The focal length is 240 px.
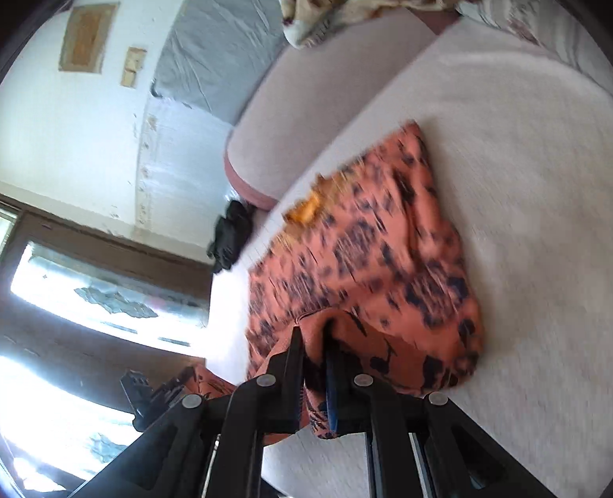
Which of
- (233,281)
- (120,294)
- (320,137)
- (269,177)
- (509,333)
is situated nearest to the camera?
(509,333)

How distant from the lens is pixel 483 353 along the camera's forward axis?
13.3 centimetres

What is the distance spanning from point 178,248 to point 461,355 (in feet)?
5.180

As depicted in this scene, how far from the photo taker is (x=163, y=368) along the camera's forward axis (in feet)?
3.350

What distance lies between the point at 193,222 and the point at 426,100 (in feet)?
4.346

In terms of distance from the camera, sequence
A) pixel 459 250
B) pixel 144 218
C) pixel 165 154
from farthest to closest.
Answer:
pixel 144 218 → pixel 165 154 → pixel 459 250

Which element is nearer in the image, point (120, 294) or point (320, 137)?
point (320, 137)

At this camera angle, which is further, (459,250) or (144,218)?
(144,218)

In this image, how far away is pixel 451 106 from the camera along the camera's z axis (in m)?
0.227

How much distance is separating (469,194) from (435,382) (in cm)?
17.1

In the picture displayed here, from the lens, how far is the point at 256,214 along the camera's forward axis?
32.42 inches

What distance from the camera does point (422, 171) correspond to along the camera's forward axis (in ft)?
0.746

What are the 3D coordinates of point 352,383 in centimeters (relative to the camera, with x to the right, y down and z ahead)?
(1.5, 4.5, 7.2)

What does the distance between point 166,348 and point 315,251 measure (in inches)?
48.21

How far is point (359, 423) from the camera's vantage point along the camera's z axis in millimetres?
60

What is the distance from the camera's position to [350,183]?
1.196 ft

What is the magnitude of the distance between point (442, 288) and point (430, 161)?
15.3 centimetres

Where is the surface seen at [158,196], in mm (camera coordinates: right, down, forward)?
(-778, -293, 1091)

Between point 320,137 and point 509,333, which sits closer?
point 509,333

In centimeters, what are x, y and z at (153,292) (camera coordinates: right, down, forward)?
(-90.6, 24.1, 120.8)

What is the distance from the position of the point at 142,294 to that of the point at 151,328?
0.204 m

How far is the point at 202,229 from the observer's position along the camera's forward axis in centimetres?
136.9

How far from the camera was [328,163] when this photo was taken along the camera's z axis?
490 mm
